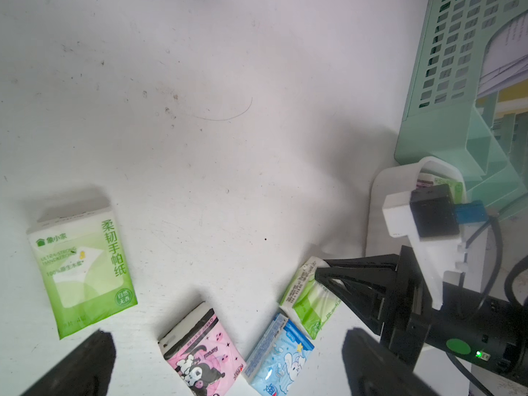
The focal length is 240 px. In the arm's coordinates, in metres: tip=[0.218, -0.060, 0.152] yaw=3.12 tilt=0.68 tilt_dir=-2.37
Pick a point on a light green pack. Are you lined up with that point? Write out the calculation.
Light green pack: at (76, 244)
Where the gripper would land, going straight down: (152, 261)
Error right in the image ≈ -0.057 m
Error up in the image ≈ 0.024 m
Image right, in the arm's axes = (cos(yaw), sin(yaw)) = (cos(3.12), sin(3.12)) = (-1.000, 0.022)
Image up, in the arm's axes = (-sin(yaw), cos(yaw)) = (-0.022, -1.000)
Move = error right × image right + error up × image up = -0.057 × (-1.000, 0.022) + 0.024 × (-0.022, -1.000) = (0.056, -0.025) m
Target = tip + move = (0.218, -0.060) + (0.056, -0.025) = (0.274, -0.085) m
Length of the move = √(0.056² + (-0.025)²) = 0.061 m
Lined up (within 0.02 m)? 0.061 ≥ 0.02, so no
